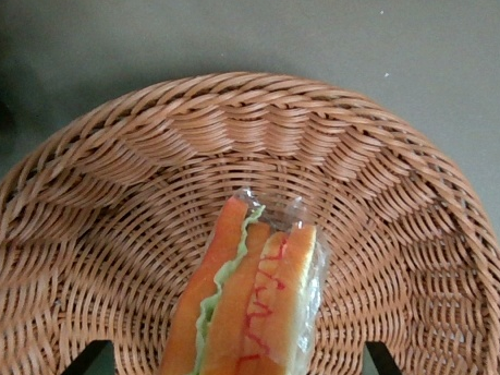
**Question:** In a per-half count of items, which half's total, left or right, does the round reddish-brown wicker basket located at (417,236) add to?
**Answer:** right

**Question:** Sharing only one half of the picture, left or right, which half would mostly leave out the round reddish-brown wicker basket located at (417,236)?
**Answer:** left

